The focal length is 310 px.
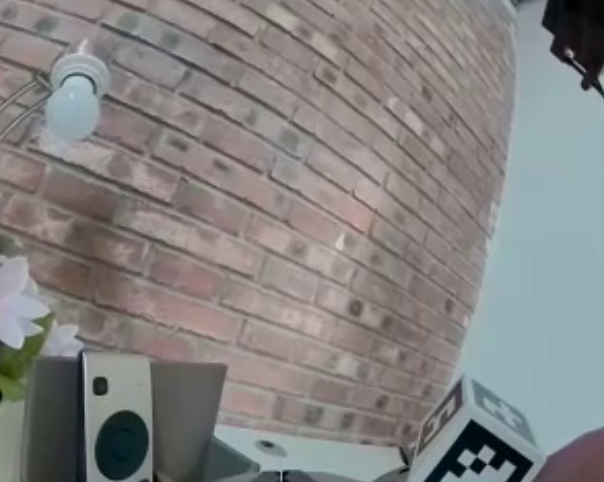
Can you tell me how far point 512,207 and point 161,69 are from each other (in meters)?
1.000

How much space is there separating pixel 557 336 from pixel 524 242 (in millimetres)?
299

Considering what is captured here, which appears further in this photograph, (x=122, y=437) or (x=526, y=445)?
(x=526, y=445)

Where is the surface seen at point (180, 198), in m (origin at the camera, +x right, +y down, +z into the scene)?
(-0.187, -0.071, 0.474)

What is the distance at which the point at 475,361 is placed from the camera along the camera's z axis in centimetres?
78.8

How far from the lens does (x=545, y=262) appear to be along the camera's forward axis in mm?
771

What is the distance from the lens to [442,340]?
0.784 metres

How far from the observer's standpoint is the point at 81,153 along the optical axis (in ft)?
1.328

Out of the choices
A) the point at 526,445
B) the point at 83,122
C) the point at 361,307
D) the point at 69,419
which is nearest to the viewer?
the point at 69,419

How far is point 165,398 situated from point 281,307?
38.3 cm

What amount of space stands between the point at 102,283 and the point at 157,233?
0.365ft

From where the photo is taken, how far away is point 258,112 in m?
0.552

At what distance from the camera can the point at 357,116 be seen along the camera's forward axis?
26.18 inches

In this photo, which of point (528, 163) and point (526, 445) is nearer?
point (526, 445)

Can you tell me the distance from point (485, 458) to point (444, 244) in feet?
2.343

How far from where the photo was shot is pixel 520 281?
0.802 metres

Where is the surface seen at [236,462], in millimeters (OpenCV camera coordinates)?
(-51, 169, 196)

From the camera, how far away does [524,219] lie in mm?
874

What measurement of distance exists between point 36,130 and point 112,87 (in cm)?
13.0

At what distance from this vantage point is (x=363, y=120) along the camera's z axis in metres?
0.673

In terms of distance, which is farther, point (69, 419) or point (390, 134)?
point (390, 134)

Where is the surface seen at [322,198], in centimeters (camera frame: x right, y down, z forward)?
(3.9, -8.1, 60.7)

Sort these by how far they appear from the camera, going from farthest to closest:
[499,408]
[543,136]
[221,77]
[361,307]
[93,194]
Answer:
[543,136], [361,307], [221,77], [93,194], [499,408]
